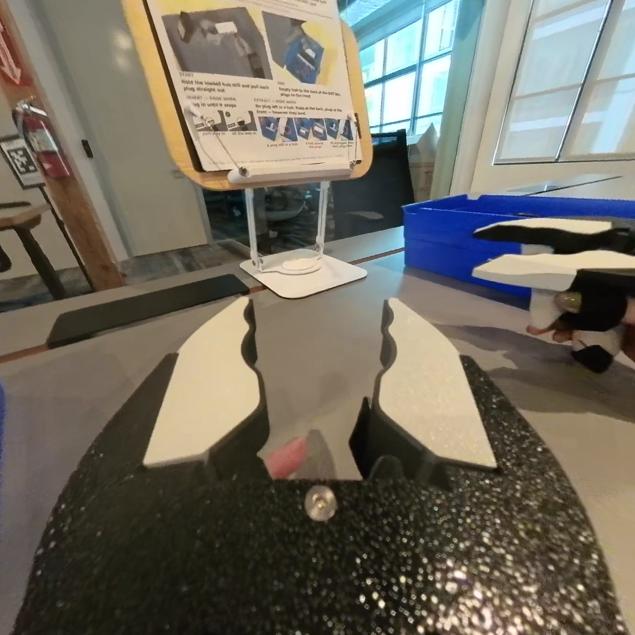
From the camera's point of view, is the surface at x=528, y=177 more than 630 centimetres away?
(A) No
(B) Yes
A
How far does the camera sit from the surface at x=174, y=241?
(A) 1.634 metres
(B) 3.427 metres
B
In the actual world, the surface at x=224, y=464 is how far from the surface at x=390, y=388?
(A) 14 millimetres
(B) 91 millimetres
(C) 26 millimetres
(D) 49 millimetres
D
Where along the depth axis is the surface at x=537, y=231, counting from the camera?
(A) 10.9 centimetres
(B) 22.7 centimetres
B
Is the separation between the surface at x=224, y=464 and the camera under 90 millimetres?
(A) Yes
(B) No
A
